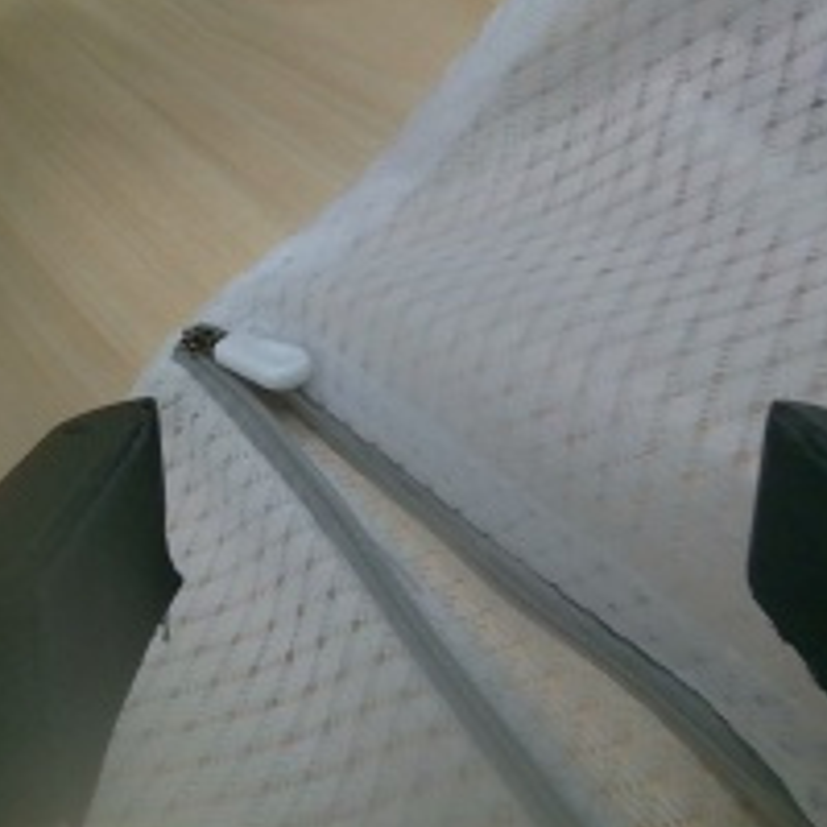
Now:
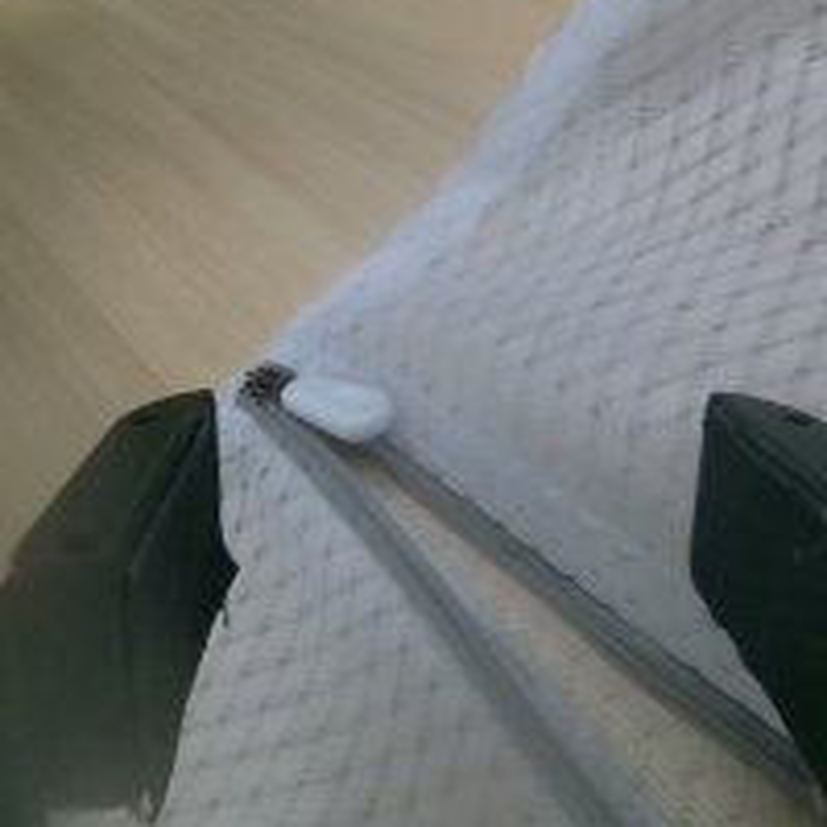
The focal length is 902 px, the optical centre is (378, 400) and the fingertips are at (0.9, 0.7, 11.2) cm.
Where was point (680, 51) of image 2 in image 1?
[572, 69]
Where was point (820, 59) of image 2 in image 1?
[686, 83]
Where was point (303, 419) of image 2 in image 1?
[232, 370]
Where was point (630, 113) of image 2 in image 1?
[529, 121]
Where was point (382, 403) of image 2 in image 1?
[302, 358]
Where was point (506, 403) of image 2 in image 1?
[412, 363]
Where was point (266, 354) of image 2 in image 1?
[202, 316]
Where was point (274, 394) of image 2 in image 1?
[207, 349]
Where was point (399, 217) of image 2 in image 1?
[327, 201]
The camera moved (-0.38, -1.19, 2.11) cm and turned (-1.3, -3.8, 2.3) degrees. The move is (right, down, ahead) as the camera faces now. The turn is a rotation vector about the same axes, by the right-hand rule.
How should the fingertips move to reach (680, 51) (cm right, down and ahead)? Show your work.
Match in image 1: (572, 69)
Lens distortion: small
Corrected for the turn = (572, 69) rotated by (1.3, 3.8, -2.3) degrees = (623, 31)
Disparity in x = 623 - 680 = -57 px
Pixels from centre = 623 - 378 = 245 px
Depth = (focal length · move right - pixels from centre · move ahead) / disparity = (902 · (-0.38) - 245 · 2.11) / (-57) = (-342.76 - 516.95) / (-57) = -859.71 / (-57) = 15.1 cm
Right of the camera = (x - centre x) · depth / focal length = (680 - 378) · 15.1 / 902 = 5.1 cm
Down from the camera = (y - centre y) · depth / focal length = (51 - 400) · 15.1 / 902 = -5.8 cm
From the fingertips = (right, down, depth) - fingertips = (5.1, -5.8, 15.1) - (0.9, 0.7, 11.2) = (4.2, -6.5, 3.9) cm
Between the fingers? no
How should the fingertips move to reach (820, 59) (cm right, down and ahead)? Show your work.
Match in image 1: (686, 83)
Lens distortion: small
Corrected for the turn = (686, 83) rotated by (1.3, 3.8, -2.3) degrees = (743, 38)
Disparity in x = 743 - 820 = -77 px
Pixels from centre = 743 - 378 = 365 px
Depth = (focal length · move right - pixels from centre · move ahead) / disparity = (902 · (-0.38) - 365 · 2.11) / (-77) = (-342.76 - 770.15) / (-77) = -1112.91 / (-77) = 14.5 cm
Right of the camera = (x - centre x) · depth / focal length = (820 - 378) · 14.5 / 902 = 7.1 cm
Down from the camera = (y - centre y) · depth / focal length = (59 - 400) · 14.5 / 902 = -5.5 cm
From the fingertips = (right, down, depth) - fingertips = (7.1, -5.5, 14.5) - (0.9, 0.7, 11.2) = (6.2, -6.2, 3.3) cm
Between the fingers? no
